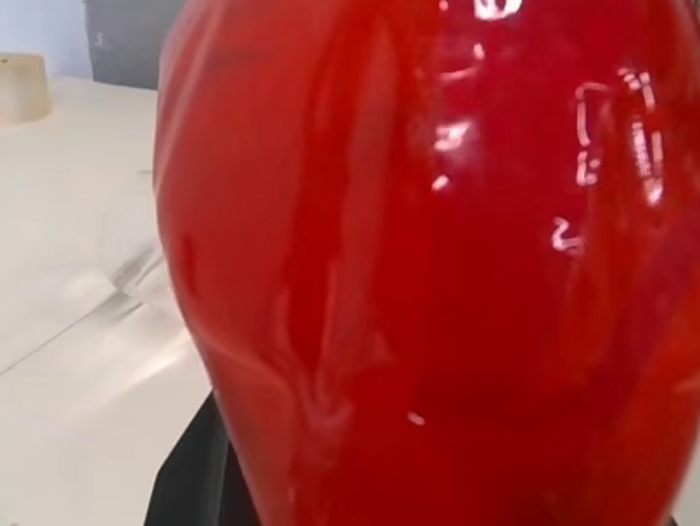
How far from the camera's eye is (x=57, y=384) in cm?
24.6

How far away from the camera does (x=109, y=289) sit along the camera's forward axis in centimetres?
30.5

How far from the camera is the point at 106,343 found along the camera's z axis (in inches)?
10.63

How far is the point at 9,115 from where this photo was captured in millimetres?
554

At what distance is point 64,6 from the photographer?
2.313 ft

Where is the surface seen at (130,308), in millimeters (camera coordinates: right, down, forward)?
(-96, 20, 291)

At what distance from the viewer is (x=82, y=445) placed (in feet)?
0.720

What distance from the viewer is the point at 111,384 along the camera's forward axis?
0.248m

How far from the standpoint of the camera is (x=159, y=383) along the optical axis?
250mm

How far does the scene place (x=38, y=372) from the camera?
0.826 feet

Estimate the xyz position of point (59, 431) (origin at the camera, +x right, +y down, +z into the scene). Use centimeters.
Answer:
(-9.9, 5.7, 22.4)
